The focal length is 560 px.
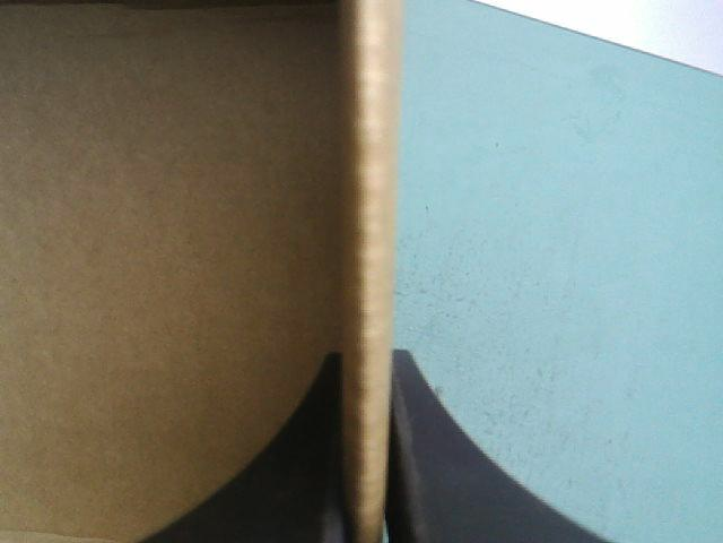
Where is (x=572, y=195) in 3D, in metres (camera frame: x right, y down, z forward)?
(0.180, -0.042, 0.474)

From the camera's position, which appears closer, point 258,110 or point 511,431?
point 258,110

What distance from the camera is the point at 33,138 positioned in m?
0.145

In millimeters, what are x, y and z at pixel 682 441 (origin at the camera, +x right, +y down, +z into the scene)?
(243, 148, 423)

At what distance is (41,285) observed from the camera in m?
0.155

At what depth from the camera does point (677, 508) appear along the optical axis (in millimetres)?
409

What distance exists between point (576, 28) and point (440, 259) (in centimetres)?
26.7

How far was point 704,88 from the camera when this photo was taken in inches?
20.57

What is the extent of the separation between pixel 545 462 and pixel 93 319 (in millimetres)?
353

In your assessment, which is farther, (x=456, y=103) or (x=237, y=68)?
(x=456, y=103)

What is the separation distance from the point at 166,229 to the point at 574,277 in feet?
1.246

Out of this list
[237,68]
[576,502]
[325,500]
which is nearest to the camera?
[325,500]

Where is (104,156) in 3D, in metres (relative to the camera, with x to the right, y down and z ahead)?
(-0.065, -0.023, 0.144)

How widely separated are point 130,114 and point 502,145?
0.389m

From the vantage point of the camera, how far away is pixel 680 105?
1.684 ft

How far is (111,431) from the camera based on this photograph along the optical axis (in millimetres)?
166

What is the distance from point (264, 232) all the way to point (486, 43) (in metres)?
0.430

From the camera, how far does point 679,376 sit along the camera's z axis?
1.437ft

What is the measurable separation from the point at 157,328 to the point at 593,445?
36.7 cm

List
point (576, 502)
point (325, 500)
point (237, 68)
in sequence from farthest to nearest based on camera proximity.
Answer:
point (576, 502), point (237, 68), point (325, 500)

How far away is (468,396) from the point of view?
0.415 metres

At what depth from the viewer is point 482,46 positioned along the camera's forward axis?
509 mm
